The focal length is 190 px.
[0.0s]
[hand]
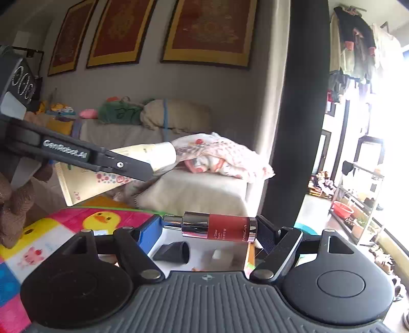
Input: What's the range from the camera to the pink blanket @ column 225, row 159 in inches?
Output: 22.2
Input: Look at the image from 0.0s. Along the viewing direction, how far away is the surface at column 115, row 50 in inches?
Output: 53.2
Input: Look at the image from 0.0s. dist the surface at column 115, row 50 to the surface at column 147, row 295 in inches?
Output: 76.6
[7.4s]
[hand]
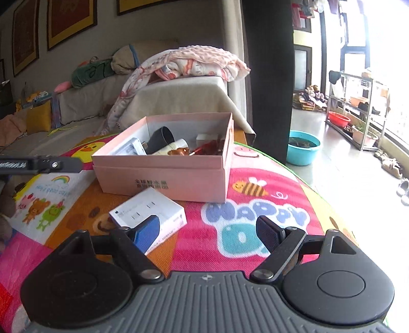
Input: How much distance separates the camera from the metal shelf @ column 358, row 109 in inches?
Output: 57.1
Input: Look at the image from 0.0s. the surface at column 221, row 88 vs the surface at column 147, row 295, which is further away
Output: surface at column 221, row 88
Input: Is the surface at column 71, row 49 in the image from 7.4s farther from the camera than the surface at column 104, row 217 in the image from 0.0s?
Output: yep
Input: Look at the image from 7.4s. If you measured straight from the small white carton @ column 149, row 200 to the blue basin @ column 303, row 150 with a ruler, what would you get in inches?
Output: 48.5
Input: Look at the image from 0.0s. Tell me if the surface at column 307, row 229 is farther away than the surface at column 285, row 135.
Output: yep
